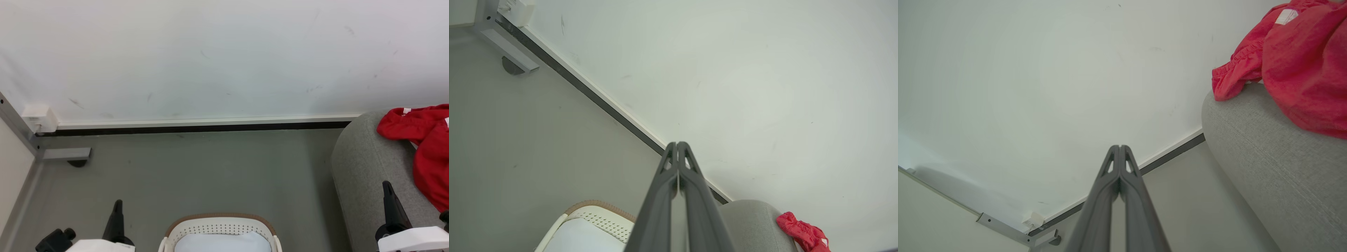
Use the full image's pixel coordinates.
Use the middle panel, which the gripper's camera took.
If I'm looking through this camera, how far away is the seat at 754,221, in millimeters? 558 millimeters
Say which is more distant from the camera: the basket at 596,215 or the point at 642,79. the point at 642,79
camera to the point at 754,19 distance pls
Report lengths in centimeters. 48 centimeters
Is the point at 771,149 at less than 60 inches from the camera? yes
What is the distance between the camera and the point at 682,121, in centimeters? 71 centimeters
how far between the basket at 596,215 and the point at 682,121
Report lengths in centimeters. 46 centimeters
